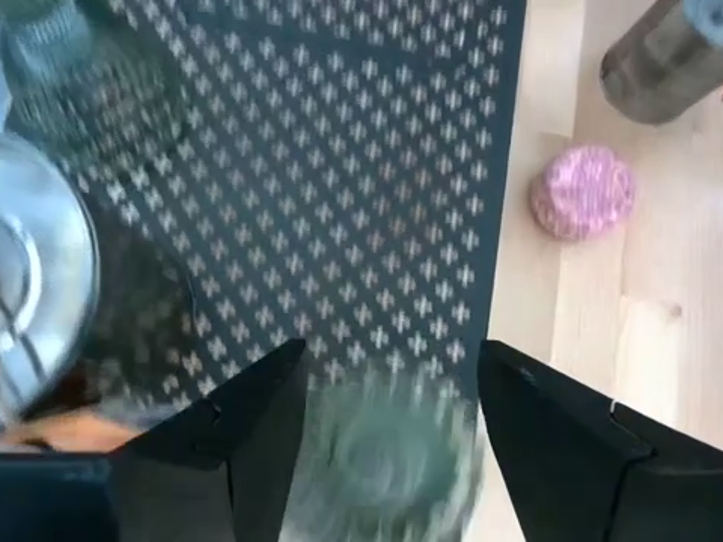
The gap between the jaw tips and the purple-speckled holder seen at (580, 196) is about 26.8cm.
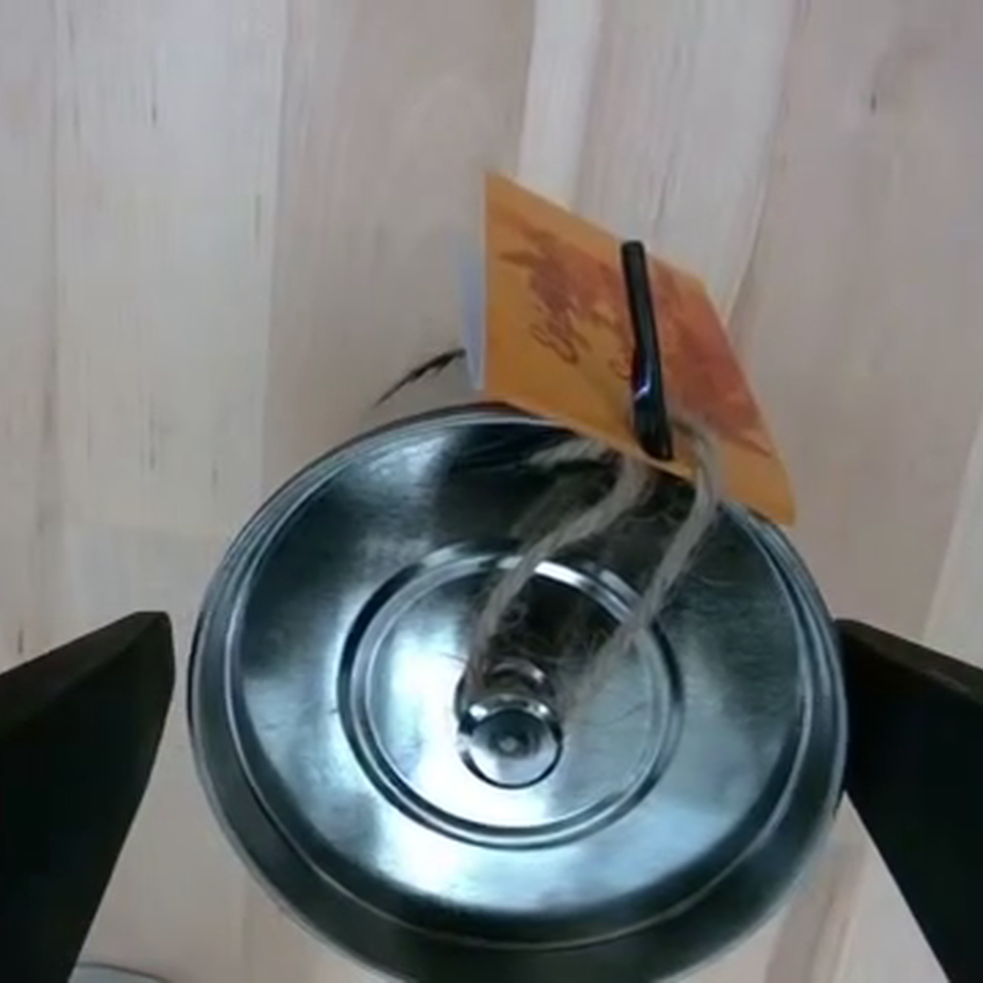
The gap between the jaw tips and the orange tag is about 4.0cm.
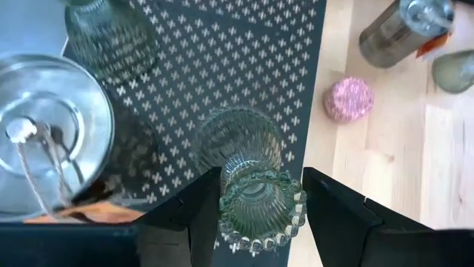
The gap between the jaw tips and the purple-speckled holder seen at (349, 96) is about 27.3cm.
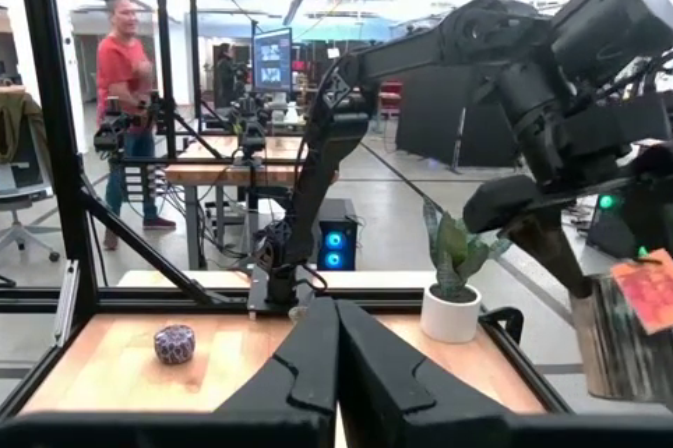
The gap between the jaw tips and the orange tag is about 30.7cm.
